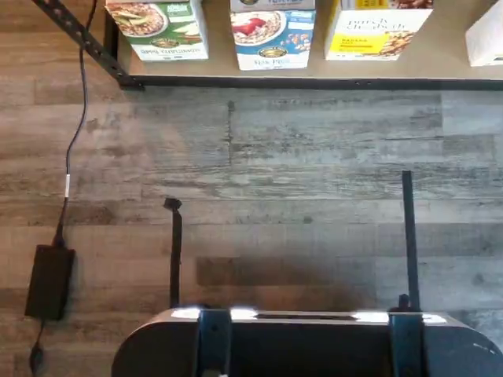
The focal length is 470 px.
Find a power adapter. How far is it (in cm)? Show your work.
Position in the image: (53, 265)
Edges: (43, 321), (56, 246)
Span in the image = √((56 - 43)² + (321 - 246)²) = 76 px
Actual span ≈ 14.5 cm
Distance from the camera = focal length × actual span / span in the image = 470 × 14.5 / 76 = 89.7 cm
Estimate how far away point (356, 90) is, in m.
0.95
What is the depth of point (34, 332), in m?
0.94
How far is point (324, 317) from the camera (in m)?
0.64
